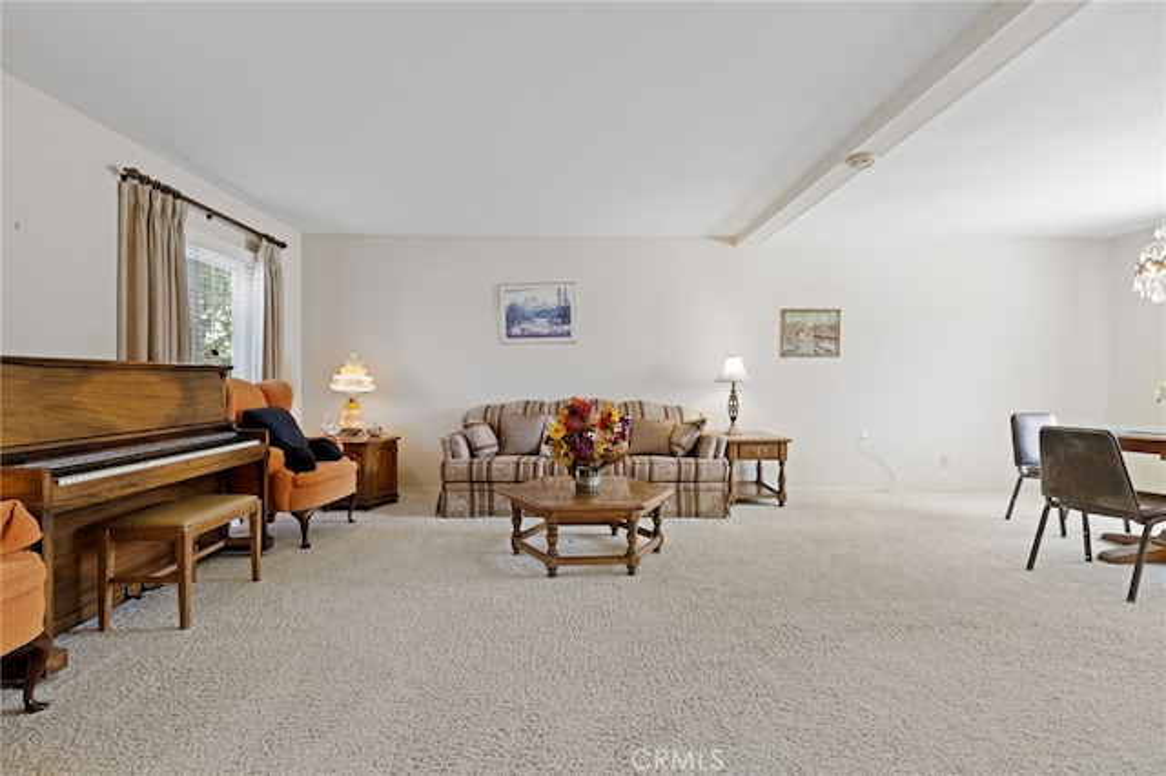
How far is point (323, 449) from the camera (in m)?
4.24
